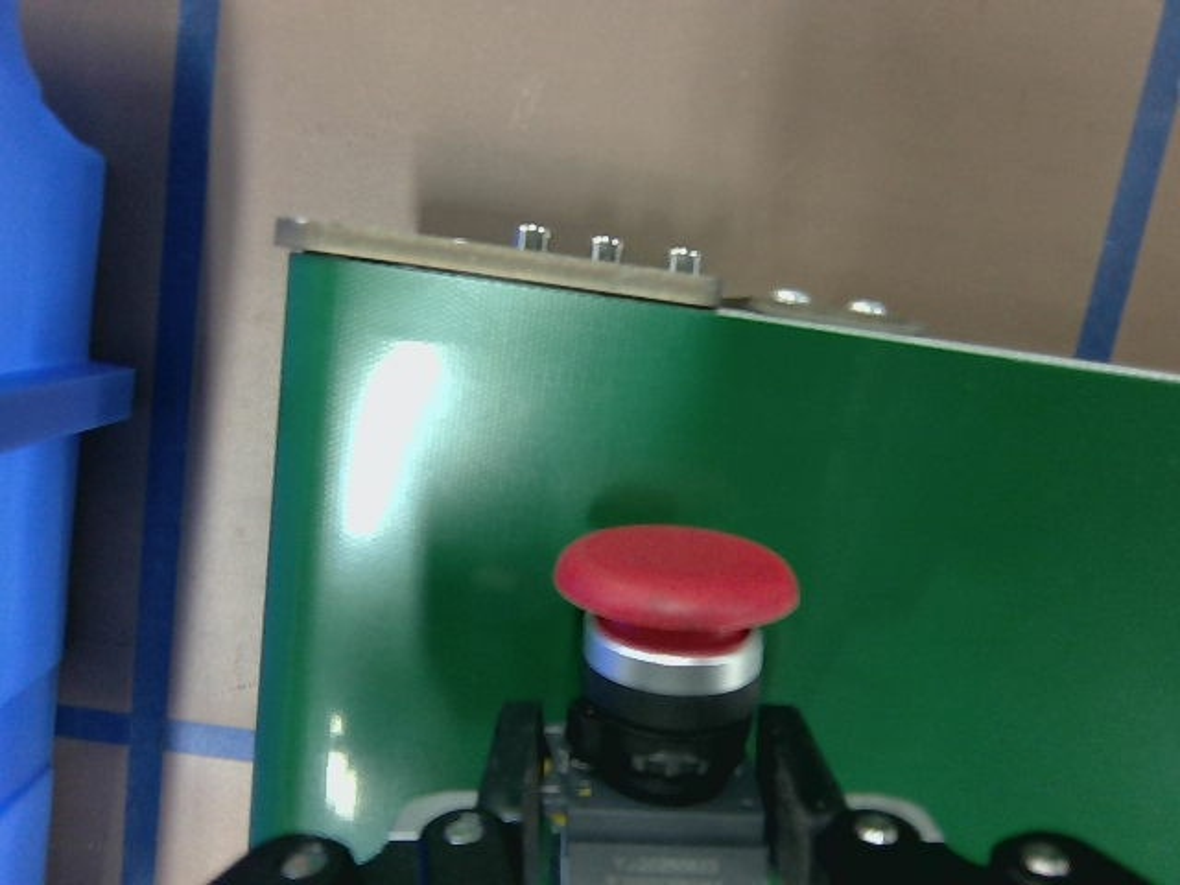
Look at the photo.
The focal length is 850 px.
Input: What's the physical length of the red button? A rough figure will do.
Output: 4cm
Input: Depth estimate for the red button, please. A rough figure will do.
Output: 14cm
